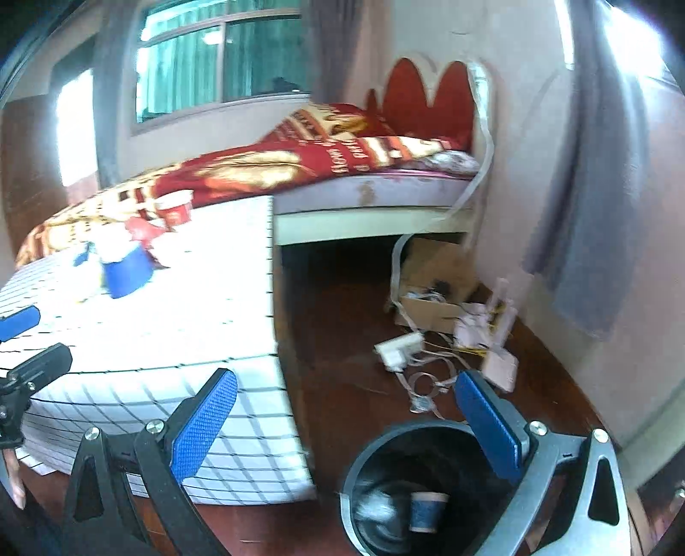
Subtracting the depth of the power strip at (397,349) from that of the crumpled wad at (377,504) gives -34.3 cm.
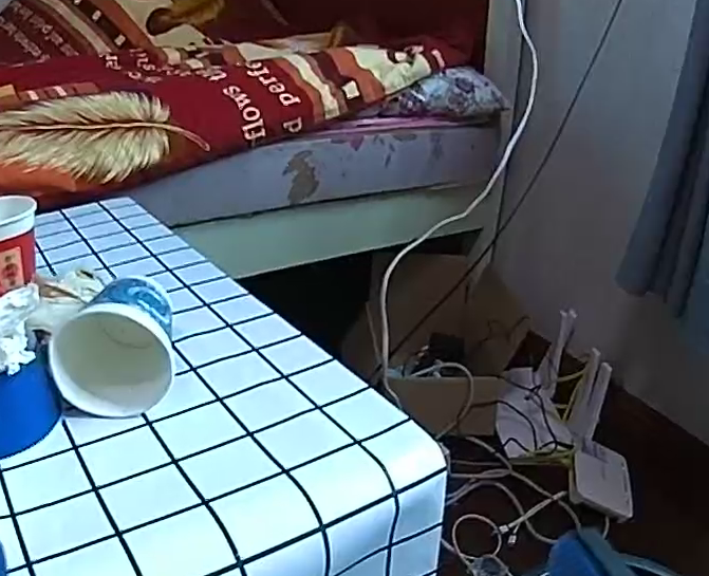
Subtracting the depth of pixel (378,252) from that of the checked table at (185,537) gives -92.3 cm.
